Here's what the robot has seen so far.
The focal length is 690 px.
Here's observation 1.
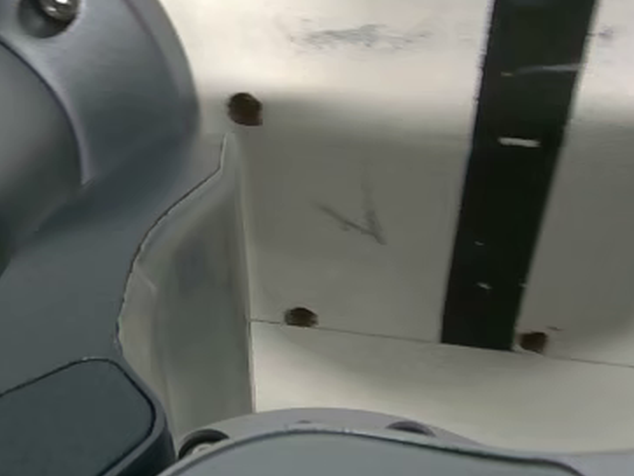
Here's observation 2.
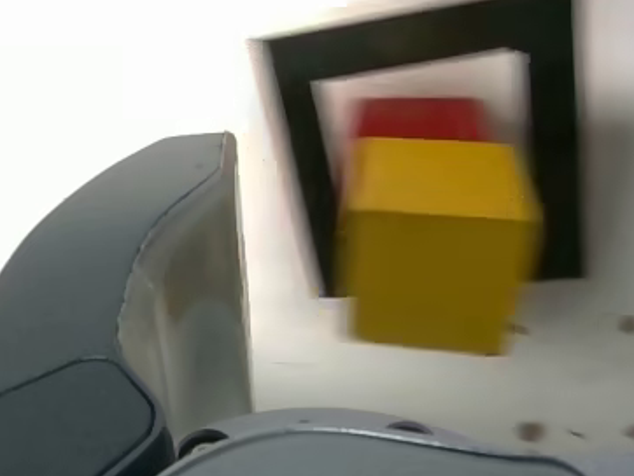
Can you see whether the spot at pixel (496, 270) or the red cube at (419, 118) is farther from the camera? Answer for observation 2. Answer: the red cube at (419, 118)
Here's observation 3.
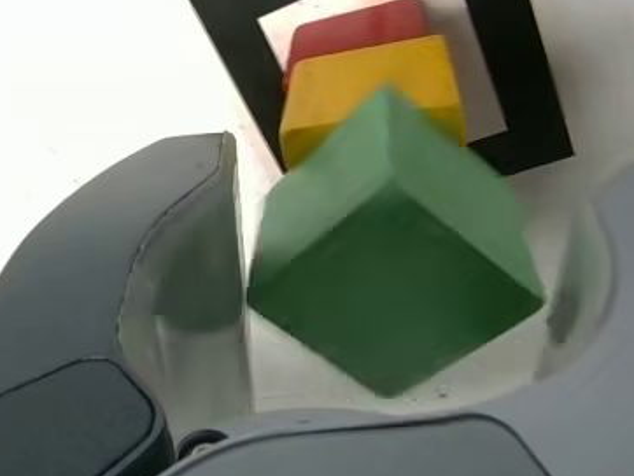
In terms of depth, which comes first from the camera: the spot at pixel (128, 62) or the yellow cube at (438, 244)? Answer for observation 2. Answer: the yellow cube at (438, 244)
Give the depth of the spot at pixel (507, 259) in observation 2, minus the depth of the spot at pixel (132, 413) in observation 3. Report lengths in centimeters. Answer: 9.5 cm
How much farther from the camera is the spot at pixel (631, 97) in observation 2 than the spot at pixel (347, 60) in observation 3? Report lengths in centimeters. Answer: 4.0 cm
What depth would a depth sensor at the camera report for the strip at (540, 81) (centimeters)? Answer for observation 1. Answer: 15.0 cm
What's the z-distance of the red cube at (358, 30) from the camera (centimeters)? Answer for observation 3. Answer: 20.6 cm
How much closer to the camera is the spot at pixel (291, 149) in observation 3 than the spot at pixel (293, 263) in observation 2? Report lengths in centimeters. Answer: 10.9 cm
